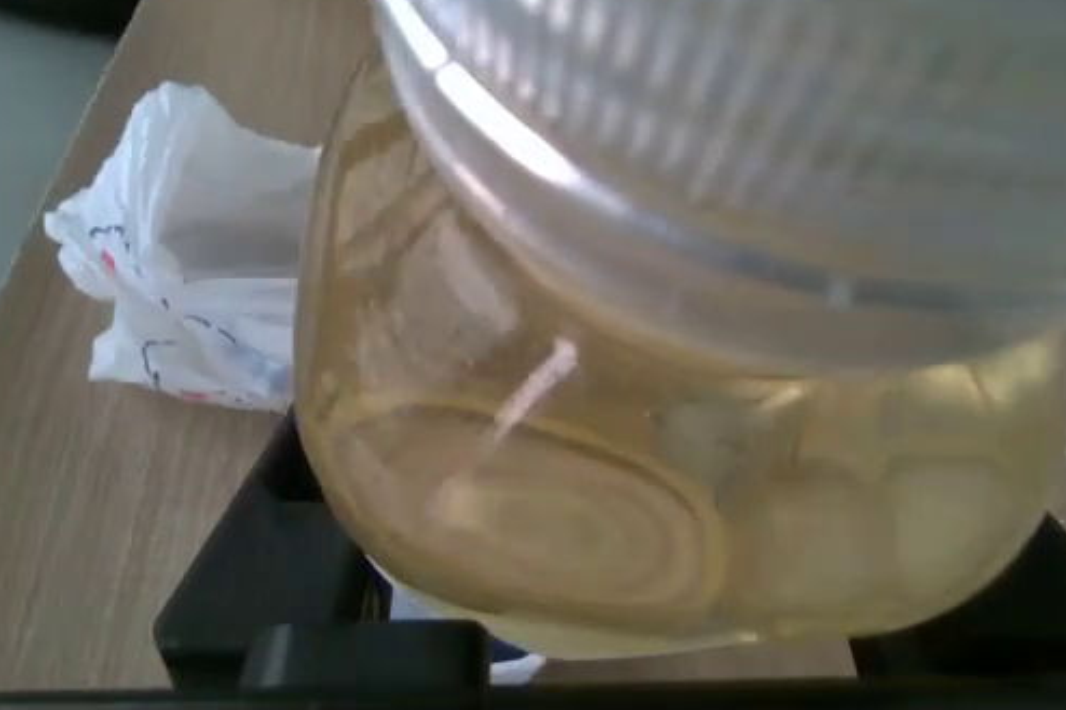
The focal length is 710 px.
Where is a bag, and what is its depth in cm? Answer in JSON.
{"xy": [180, 231], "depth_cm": 31.0}
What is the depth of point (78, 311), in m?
0.342
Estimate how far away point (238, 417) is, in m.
0.342
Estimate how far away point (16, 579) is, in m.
0.261
